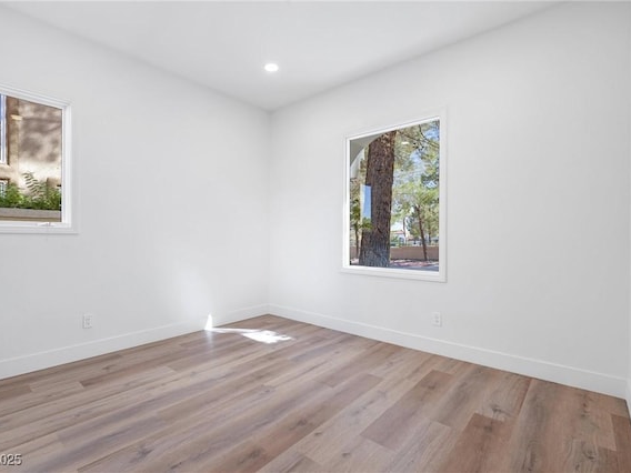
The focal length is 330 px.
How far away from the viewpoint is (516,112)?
2702 millimetres

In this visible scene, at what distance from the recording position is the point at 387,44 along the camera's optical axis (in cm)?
306

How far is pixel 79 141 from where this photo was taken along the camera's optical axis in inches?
115

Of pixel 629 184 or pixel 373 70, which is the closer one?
pixel 629 184

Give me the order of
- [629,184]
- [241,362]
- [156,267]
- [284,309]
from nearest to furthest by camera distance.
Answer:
[629,184], [241,362], [156,267], [284,309]

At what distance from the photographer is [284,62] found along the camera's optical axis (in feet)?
11.1

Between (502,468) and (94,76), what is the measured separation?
13.6 ft

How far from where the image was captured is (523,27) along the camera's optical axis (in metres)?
2.68

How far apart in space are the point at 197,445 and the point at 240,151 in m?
3.40

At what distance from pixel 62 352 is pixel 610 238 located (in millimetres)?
4349

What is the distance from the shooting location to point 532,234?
2.62 meters

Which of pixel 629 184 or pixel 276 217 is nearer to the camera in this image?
pixel 629 184

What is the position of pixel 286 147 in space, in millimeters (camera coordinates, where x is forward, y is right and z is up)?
(4499, -400, 1209)

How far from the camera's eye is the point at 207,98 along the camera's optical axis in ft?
12.9

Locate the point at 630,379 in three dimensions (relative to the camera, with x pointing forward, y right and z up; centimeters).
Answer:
(217, 205, -93)

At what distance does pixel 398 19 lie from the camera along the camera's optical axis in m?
2.70

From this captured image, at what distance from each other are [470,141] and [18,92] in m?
3.76

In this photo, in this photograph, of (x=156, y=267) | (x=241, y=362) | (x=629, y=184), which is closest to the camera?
(x=629, y=184)

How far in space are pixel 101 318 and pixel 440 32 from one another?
13.0 ft

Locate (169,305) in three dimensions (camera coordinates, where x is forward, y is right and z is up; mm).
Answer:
(3582, -1577, -749)

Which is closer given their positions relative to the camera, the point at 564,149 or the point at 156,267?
the point at 564,149

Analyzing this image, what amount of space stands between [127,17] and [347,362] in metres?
3.41

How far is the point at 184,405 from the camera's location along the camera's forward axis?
218 centimetres
